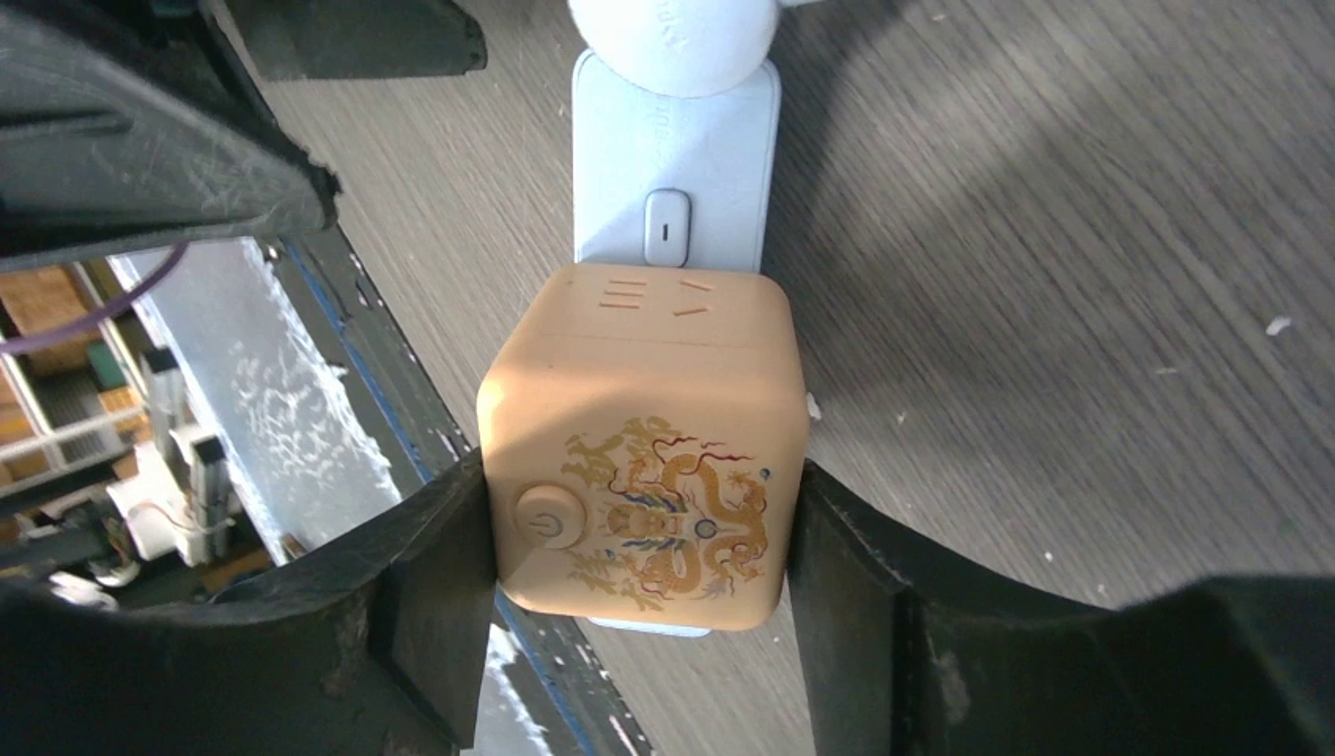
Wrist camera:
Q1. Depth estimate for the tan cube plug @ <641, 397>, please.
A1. Roughly 0.109 m.

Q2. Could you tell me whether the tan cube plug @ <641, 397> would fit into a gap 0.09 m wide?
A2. Yes.

